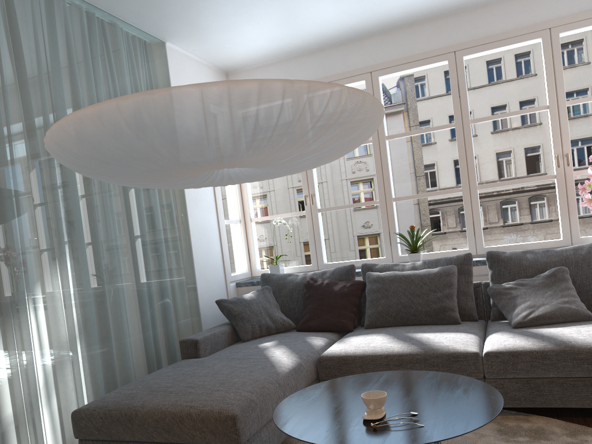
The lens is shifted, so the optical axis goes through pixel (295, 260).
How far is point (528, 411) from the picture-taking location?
2.89 m

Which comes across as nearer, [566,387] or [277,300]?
[566,387]

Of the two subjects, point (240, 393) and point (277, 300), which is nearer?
point (240, 393)

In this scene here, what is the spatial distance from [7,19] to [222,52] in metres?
1.96

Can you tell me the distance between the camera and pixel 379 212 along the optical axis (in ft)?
199

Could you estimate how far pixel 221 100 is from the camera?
162 centimetres

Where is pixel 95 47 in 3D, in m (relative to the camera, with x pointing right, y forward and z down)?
(-1.29, 3.28, -1.36)

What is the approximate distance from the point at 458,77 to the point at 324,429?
3.36 m

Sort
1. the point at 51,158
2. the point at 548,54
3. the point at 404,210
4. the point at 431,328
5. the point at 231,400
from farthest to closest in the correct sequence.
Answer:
the point at 404,210
the point at 548,54
the point at 431,328
the point at 51,158
the point at 231,400

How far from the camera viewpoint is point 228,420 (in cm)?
223

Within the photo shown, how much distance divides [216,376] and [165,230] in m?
1.42

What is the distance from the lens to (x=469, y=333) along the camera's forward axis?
123 inches

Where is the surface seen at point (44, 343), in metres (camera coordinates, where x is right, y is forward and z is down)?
(-1.33, 2.71, 0.44)

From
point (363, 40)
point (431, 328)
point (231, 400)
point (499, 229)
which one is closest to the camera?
point (231, 400)

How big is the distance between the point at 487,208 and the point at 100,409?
188 feet

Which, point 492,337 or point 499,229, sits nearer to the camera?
point 492,337

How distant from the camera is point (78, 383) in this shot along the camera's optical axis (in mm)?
2895

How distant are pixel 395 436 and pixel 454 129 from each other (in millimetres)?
59504

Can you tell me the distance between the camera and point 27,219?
2.69m

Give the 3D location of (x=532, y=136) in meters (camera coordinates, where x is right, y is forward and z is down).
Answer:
(24.15, 52.29, -12.65)

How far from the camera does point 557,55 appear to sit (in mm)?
3836

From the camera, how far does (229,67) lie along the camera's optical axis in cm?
474

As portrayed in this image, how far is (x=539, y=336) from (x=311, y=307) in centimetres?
159
